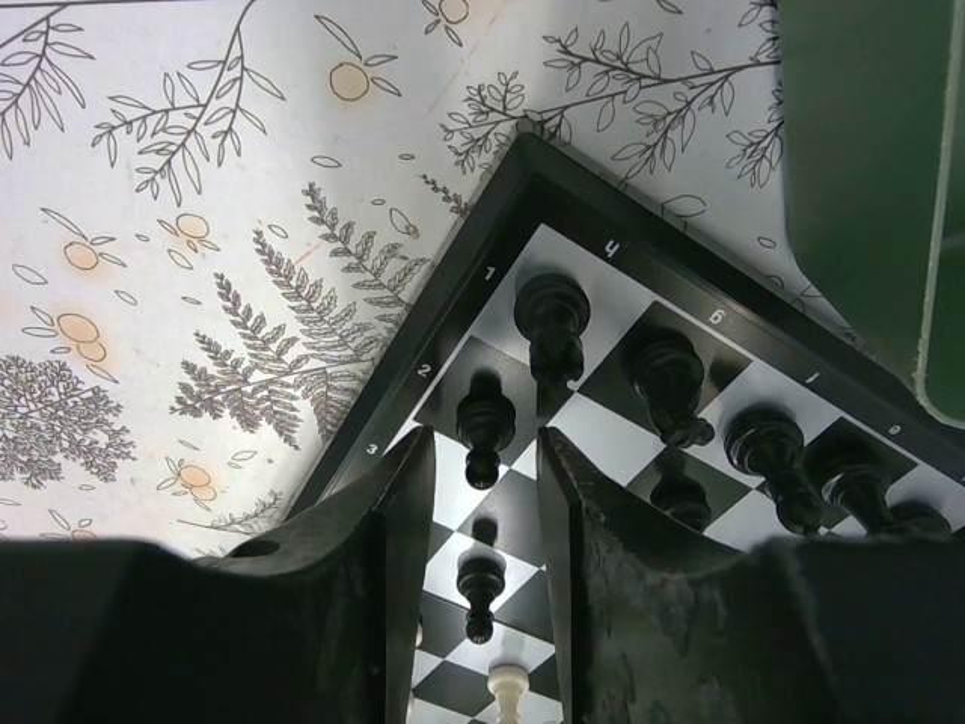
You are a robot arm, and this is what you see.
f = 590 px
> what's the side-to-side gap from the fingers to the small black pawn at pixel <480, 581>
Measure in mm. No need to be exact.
Left: 1 millimetre.
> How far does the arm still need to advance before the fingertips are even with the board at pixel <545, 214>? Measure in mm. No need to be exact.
27 millimetres.
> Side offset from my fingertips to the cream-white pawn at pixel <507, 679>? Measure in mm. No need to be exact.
Right: 9 millimetres.
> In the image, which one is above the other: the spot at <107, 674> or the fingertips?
In the image, the fingertips are above the spot at <107, 674>.
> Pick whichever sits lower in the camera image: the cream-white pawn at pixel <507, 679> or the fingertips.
The cream-white pawn at pixel <507, 679> is lower in the camera image.
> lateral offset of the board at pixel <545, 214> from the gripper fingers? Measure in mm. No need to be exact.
Right: 14 millimetres.
